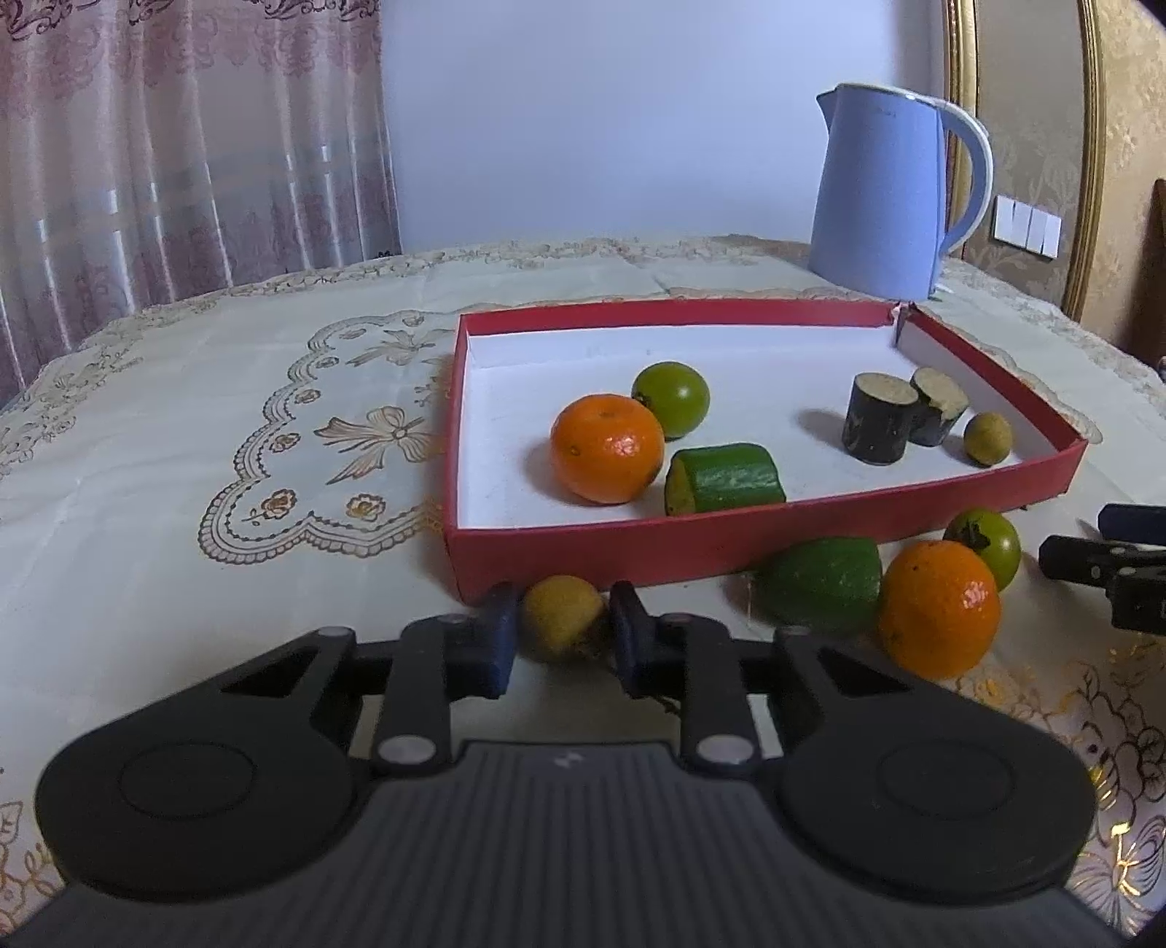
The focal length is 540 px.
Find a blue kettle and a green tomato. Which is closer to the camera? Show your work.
Blue kettle: at (880, 238), depth ≈ 45.7 cm
Green tomato: at (670, 389), depth ≈ 23.5 cm
Compare the depths: 23.5 < 45.7
Closer: green tomato
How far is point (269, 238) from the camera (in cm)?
86.4
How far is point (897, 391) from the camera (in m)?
0.224
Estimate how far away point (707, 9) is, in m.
0.790
